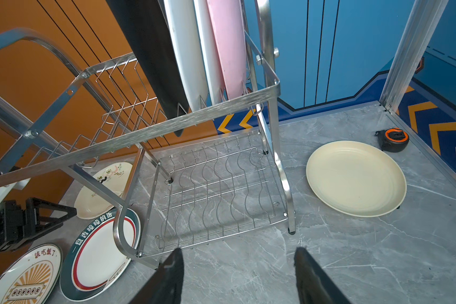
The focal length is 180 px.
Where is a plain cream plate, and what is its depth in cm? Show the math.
Pixel: (355, 178)
Endpoints: (343, 213), (369, 144)
Span in pixels = sqrt((369 - 343)^2 + (213 - 144)^2) = 74 px
Real span ≈ 18.3 cm
Distance from the camera = focal length * real span / span in pixels = 180 * 18.3 / 74 = 44.5 cm
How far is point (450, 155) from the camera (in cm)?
44.4
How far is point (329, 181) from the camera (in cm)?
44.0
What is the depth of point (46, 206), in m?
0.337
